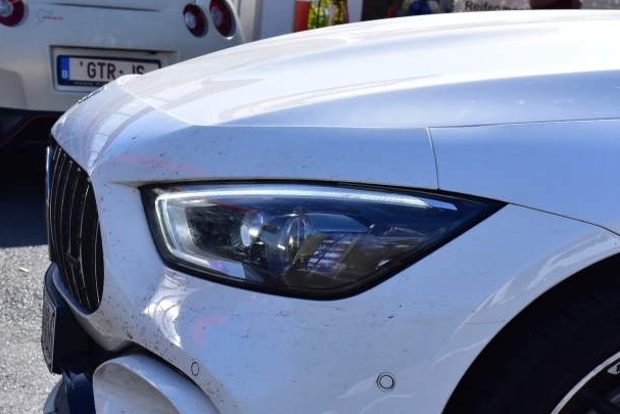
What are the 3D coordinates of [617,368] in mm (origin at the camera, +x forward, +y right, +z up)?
(1832, 413, -217)

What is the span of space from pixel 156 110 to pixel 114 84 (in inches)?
19.1

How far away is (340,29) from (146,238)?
3.44ft

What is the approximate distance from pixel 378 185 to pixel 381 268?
0.12 m

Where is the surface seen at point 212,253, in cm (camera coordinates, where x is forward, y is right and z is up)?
(186, -14, -6)

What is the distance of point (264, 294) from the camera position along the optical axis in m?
1.78

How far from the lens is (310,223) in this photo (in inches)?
70.9

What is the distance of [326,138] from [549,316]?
1.27ft

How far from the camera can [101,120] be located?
231cm

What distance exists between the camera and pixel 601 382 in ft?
6.02

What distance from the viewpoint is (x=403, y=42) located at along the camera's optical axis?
2.42m

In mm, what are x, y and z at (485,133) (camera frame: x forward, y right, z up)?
(1833, 238, 100)

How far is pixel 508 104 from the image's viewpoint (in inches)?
74.6

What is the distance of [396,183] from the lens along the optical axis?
70.5 inches

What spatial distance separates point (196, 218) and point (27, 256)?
305 centimetres

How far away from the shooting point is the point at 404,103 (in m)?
1.92

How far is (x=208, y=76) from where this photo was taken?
243 centimetres

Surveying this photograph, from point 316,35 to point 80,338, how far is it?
0.93 m
